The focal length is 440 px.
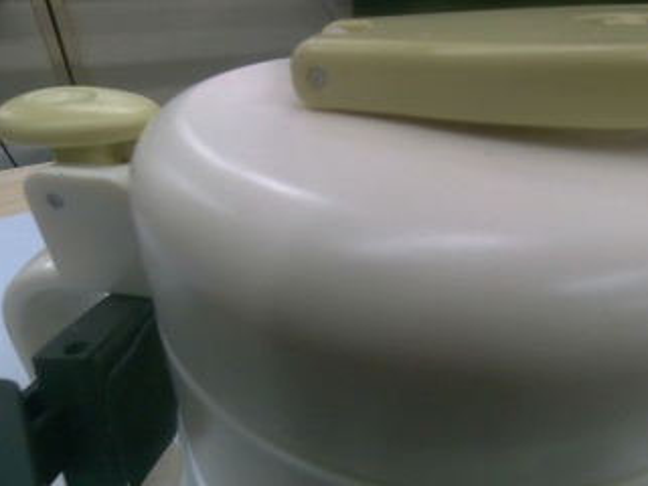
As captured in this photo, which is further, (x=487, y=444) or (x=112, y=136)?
(x=112, y=136)

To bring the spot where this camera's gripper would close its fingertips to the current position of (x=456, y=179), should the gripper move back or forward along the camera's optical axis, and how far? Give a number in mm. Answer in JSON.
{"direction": "back", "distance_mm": 61}

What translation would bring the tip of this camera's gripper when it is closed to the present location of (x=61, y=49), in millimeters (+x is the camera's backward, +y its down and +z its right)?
(-1037, -490, -669)

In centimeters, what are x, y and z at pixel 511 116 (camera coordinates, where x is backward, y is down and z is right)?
(-5.6, -1.7, 2.5)

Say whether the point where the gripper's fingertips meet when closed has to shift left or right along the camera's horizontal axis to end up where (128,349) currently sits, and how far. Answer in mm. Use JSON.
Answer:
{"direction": "left", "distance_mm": 50}

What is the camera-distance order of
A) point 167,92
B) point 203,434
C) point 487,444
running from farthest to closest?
point 167,92 > point 203,434 > point 487,444

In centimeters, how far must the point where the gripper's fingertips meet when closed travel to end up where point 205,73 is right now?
142.3

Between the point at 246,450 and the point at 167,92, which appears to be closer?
the point at 246,450

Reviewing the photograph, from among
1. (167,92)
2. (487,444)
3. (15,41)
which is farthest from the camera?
(167,92)

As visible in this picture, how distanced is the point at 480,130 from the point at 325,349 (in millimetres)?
37

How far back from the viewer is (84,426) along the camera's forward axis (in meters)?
0.07

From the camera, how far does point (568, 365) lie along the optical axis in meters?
0.04

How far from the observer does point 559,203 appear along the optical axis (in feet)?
0.16

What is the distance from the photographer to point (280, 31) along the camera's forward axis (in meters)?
1.44

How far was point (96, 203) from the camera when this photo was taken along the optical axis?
0.08 metres

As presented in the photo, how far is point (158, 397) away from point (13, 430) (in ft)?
0.07

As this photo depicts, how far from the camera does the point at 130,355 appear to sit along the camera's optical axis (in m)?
0.07

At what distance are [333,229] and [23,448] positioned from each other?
0.05 m

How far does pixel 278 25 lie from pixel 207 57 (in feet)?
0.84

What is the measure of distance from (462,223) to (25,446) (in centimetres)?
5.9

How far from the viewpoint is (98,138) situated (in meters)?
0.08

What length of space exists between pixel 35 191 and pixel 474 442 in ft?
0.26

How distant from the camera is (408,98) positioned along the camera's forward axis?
60 mm

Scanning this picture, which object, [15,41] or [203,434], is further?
[15,41]

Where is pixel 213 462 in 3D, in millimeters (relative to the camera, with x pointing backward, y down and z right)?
(-70, 35, -17)

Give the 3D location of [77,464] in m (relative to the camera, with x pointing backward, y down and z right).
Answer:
(-0.069, 0.033, -0.037)

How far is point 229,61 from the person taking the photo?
140.1 cm
